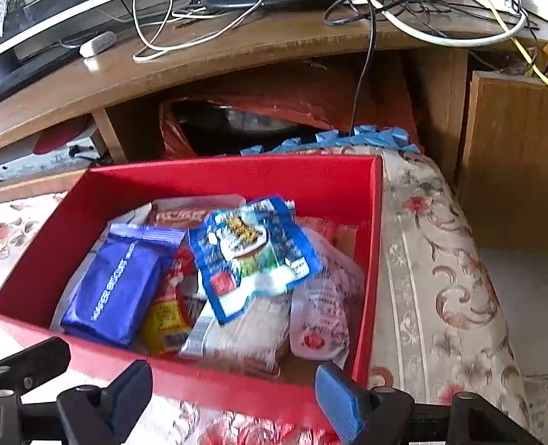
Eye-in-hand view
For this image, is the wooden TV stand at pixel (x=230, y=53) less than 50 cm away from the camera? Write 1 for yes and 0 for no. 1
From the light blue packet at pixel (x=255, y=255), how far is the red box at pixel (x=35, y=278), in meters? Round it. Approximately 0.21 m
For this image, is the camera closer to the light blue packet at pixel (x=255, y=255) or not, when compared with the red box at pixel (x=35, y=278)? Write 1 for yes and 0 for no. 1
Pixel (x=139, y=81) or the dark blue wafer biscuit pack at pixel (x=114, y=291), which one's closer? The dark blue wafer biscuit pack at pixel (x=114, y=291)
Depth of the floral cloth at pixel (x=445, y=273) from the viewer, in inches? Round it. Approximately 11 in
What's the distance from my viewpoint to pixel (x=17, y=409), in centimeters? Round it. Approximately 6 cm
